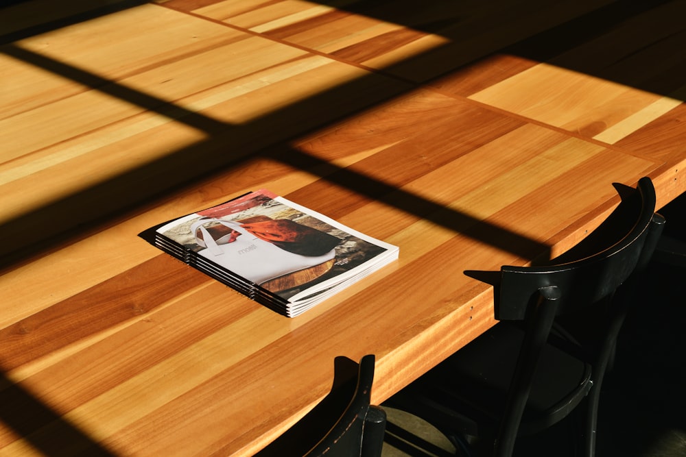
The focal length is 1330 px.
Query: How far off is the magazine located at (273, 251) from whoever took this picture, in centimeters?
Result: Depth: 189.0 centimeters.
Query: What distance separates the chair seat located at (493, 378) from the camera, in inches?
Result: It's 83.4 inches away.
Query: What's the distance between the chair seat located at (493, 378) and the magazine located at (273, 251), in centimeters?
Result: ~45.7 centimeters
